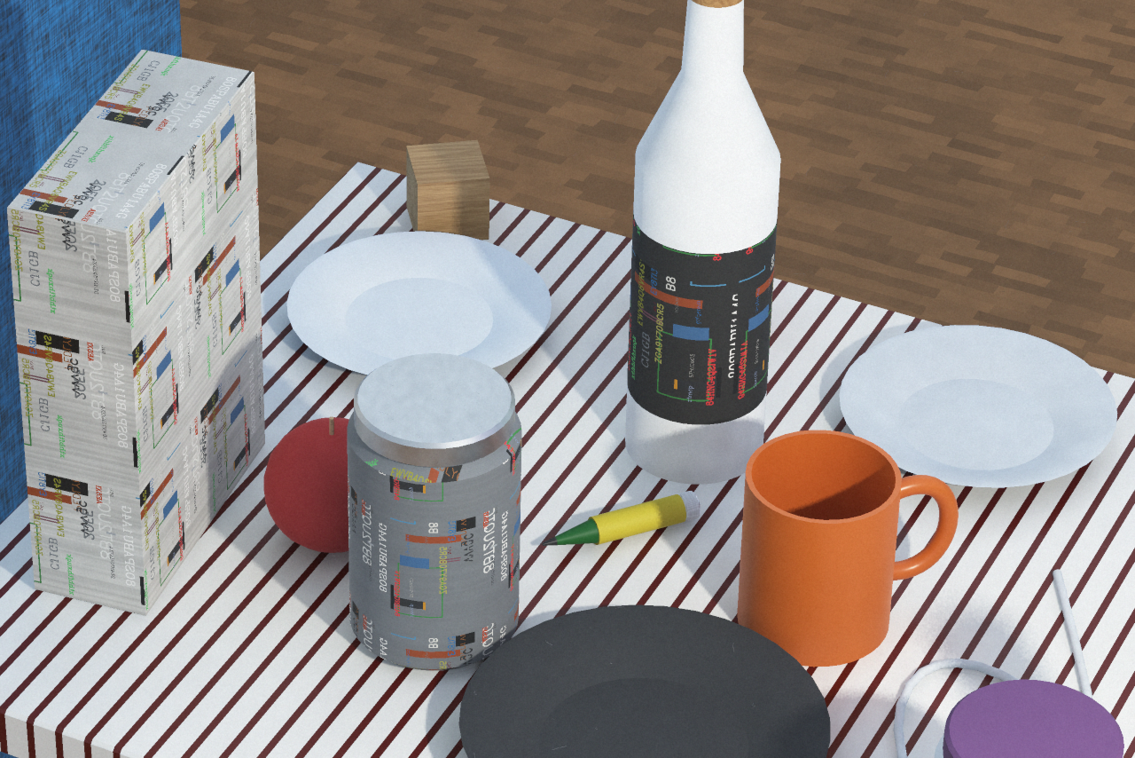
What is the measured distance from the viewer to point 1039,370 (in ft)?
7.309

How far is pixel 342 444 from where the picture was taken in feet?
6.776

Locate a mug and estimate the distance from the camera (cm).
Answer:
(828, 543), 198.3 cm

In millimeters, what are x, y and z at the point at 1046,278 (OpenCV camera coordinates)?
(441, -93, 3654)

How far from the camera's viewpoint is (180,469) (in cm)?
205.4

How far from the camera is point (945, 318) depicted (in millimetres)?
3597

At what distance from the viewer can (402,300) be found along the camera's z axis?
228.4 centimetres

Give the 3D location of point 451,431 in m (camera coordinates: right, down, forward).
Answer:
(-0.057, 0.026, 1.944)

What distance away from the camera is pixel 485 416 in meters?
1.955

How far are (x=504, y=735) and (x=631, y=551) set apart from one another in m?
0.177

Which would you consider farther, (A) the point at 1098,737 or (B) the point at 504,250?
(B) the point at 504,250

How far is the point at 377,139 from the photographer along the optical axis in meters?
3.825

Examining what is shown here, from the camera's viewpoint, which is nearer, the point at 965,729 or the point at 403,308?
the point at 965,729

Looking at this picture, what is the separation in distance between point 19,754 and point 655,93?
199.5 cm

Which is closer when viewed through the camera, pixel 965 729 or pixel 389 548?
pixel 965 729

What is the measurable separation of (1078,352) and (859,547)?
63.08 inches

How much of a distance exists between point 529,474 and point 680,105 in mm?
238

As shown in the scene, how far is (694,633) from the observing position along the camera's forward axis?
202.5cm
